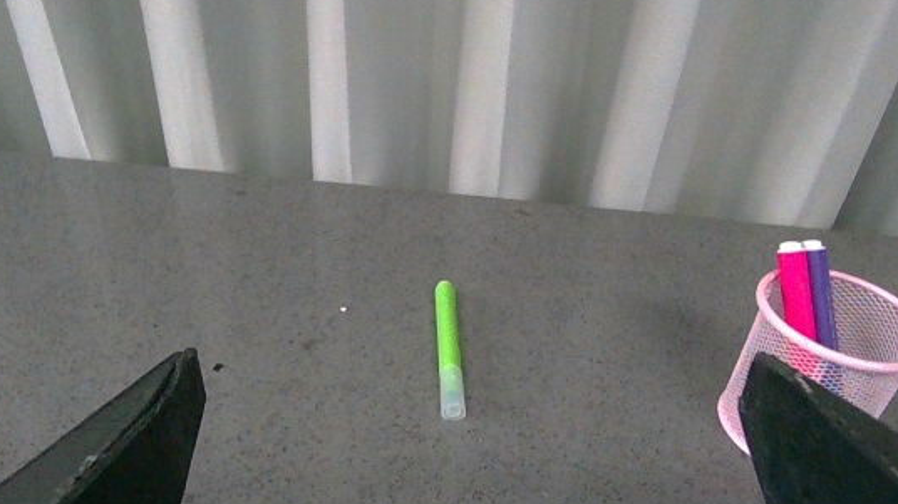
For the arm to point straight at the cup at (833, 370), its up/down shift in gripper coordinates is 171 mm down.
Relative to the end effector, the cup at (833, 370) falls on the right.
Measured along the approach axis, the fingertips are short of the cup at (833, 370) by 197 mm.
